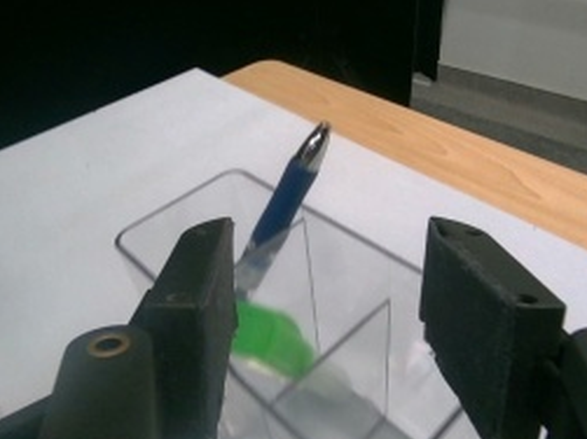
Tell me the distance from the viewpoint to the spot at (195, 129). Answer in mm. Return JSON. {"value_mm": 452}
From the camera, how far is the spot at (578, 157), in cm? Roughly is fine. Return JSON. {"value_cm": 142}
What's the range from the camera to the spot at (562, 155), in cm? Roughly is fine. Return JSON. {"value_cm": 143}
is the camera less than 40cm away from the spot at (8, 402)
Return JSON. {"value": true}
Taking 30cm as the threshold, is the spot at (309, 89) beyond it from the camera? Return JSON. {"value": true}
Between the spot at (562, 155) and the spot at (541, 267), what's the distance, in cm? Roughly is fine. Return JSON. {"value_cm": 131}
